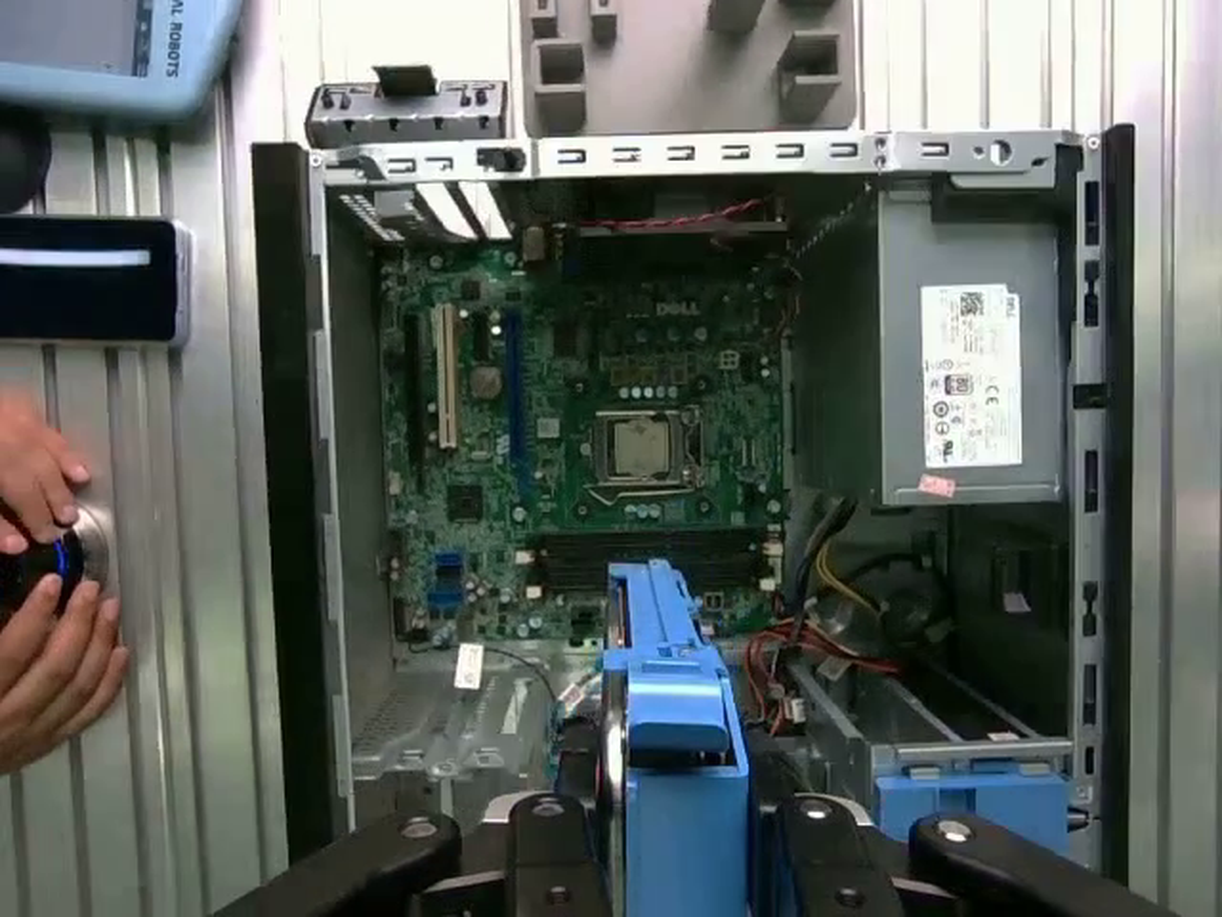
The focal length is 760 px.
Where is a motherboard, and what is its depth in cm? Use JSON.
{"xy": [583, 415], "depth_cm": 46.4}
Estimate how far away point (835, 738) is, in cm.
37.9
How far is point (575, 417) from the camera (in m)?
0.464
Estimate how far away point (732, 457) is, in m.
0.468
